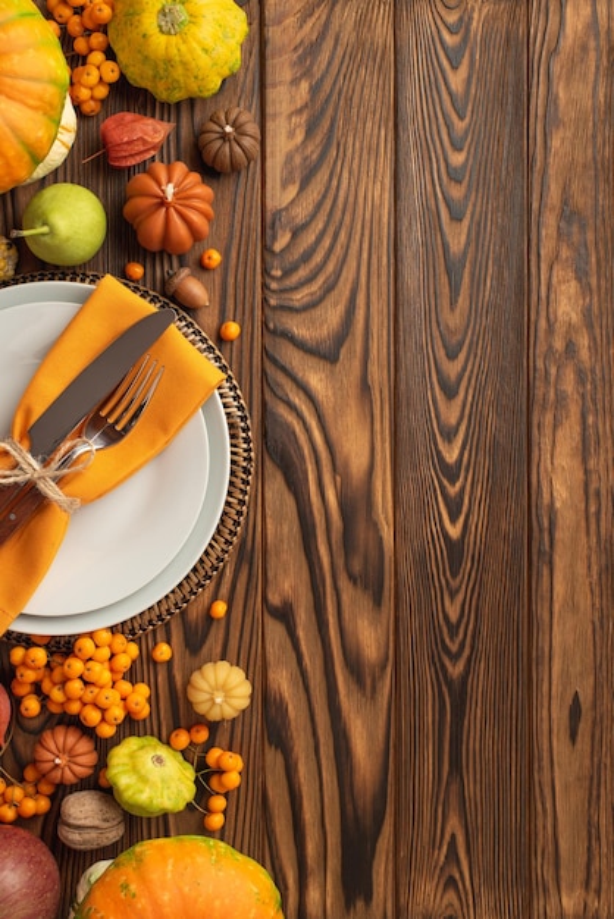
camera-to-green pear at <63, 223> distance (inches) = 36.9
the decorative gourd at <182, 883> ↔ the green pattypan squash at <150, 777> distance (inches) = 3.1
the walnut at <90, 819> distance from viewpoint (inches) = 37.9
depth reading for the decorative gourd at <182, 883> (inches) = 35.3
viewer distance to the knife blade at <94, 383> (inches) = 37.1
